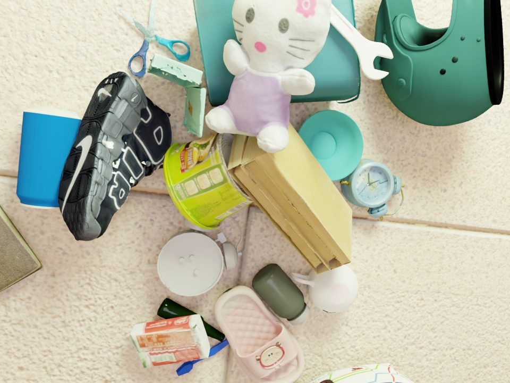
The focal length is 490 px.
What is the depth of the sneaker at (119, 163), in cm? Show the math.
Edge pixels: (140, 85), (75, 239)
True size across the line of sight ≈ 25.4 cm
Size in the image = √((140 - 75)² + (239 - 85)²) = 167 px
Distance = focal length · true size / size in the image = 490 · 25.4 / 167 = 74.5 cm
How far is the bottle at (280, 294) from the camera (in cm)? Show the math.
Edge pixels: (259, 270), (304, 319)
True size across the line of sight ≈ 11.8 cm
Size in the image = √((304 - 259)² + (319 - 270)²) = 67 px
Distance = focal length · true size / size in the image = 490 · 11.8 / 67 = 86.3 cm
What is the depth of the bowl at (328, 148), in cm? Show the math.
Edge pixels: (313, 113), (353, 170)
True size across the line of sight ≈ 12.2 cm
Size in the image = √((353 - 313)² + (170 - 113)²) = 70 px
Distance = focal length · true size / size in the image = 490 · 12.2 / 70 = 85.4 cm
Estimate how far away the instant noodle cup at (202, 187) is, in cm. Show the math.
Edge pixels: (190, 141), (216, 228)
True size across the line of sight ≈ 14.0 cm
Size in the image = √((216 - 190)² + (228 - 141)²) = 91 px
Distance = focal length · true size / size in the image = 490 · 14.0 / 91 = 75.4 cm
